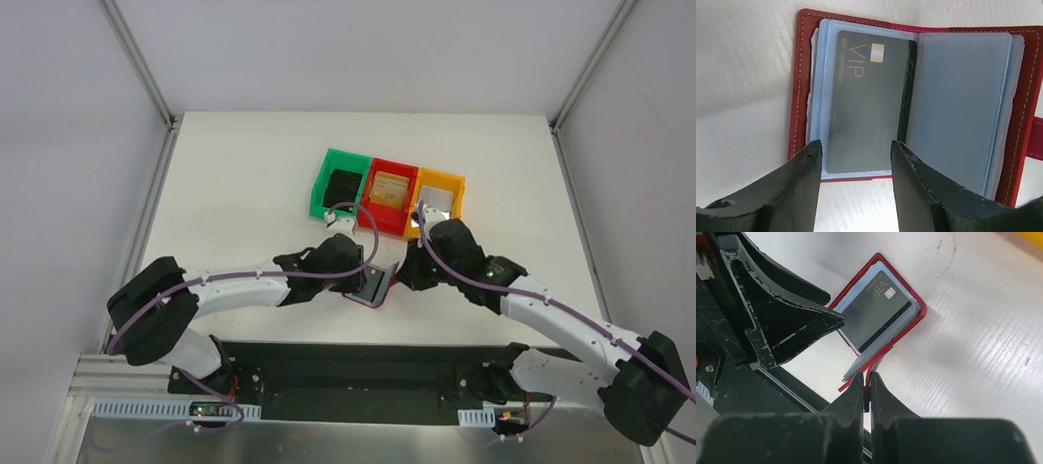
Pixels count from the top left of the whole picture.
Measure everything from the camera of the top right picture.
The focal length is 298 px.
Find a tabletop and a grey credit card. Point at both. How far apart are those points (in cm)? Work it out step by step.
Tabletop: pixel (706, 2), depth ≈ 15.1 cm
Grey credit card: pixel (864, 105), depth ≈ 18.1 cm
Gap across the image ≈ 9.6 cm
Depth gap = 18.1 − 15.1 = 3.0 cm
Distance = √(gap across the image² + depth gap²) = √(9.6² + 3.0²) = 10.1 cm
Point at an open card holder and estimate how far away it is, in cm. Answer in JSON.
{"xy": [959, 108], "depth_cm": 15.8}
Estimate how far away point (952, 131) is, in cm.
16.3
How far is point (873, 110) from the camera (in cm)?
18.4
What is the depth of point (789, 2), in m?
0.165
